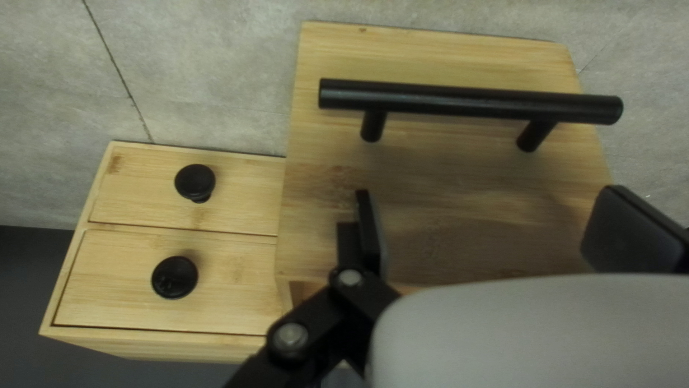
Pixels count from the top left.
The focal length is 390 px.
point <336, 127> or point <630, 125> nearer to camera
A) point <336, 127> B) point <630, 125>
A) point <336, 127>
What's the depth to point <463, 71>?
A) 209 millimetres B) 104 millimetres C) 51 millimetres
A) 209 millimetres
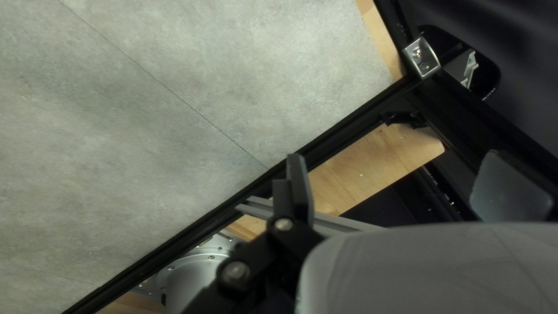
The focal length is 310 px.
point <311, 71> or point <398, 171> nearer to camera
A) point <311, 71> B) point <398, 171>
A) point <311, 71>
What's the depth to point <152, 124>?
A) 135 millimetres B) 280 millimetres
B) 280 millimetres
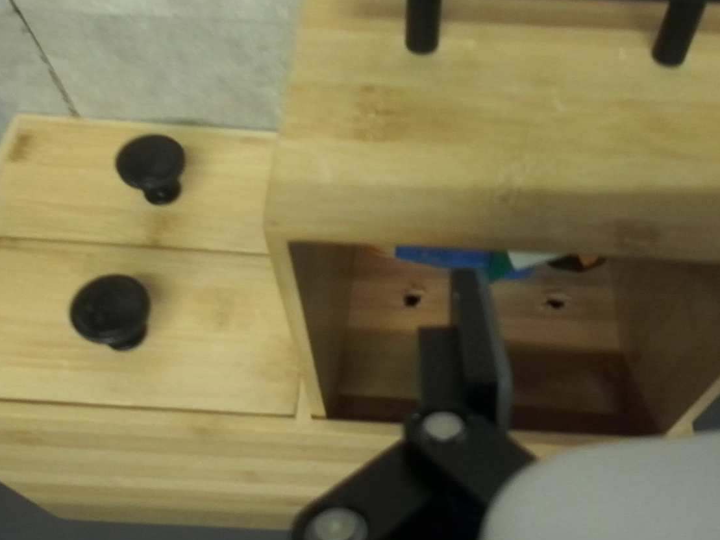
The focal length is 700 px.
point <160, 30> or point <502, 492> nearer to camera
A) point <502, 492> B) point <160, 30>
A) point <502, 492>
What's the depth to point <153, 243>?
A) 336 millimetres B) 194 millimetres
A) 336 millimetres
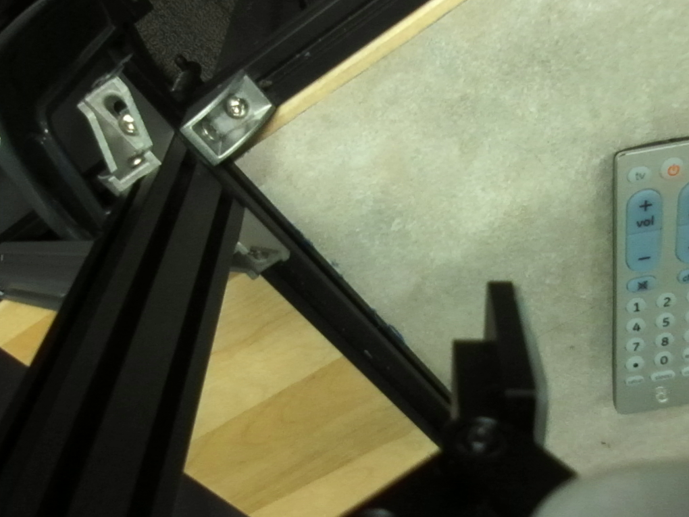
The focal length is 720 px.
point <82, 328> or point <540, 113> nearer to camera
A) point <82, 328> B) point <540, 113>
A) point <82, 328>
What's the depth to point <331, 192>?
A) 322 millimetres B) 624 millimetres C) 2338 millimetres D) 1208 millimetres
A) 322 millimetres
